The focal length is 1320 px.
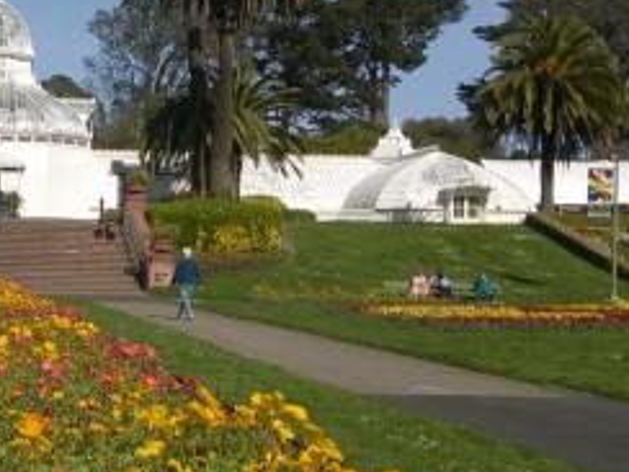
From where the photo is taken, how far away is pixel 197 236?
3830cm

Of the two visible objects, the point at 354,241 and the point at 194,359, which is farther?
the point at 354,241

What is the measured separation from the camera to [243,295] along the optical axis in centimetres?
3391

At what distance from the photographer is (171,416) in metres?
8.51

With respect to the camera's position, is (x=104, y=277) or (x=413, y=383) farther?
(x=104, y=277)

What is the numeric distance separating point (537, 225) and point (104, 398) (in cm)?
4233

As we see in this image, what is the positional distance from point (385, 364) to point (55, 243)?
2193 cm

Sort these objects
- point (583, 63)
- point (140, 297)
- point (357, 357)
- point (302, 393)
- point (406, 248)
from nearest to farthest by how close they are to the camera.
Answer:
point (302, 393), point (357, 357), point (140, 297), point (406, 248), point (583, 63)

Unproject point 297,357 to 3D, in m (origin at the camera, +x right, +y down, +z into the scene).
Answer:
(-0.25, 1.72, 18.94)

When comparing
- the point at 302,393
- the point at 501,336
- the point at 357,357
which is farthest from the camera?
the point at 501,336

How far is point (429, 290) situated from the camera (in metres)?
34.0

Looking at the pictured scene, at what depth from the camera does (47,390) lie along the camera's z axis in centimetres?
945

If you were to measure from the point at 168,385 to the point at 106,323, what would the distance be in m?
10.7

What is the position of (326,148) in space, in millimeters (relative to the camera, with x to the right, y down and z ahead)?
(497, -4329, 66295)

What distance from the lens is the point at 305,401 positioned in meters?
13.0

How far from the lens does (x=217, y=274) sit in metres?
37.0

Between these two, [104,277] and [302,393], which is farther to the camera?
[104,277]

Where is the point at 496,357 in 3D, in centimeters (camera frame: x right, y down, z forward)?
(254, 174, 1950)

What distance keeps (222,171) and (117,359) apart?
3005 centimetres

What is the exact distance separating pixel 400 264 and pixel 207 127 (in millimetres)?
8563

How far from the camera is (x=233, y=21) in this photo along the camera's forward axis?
41804 millimetres

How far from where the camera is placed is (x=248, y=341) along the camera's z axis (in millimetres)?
21208

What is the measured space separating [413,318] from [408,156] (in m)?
36.0
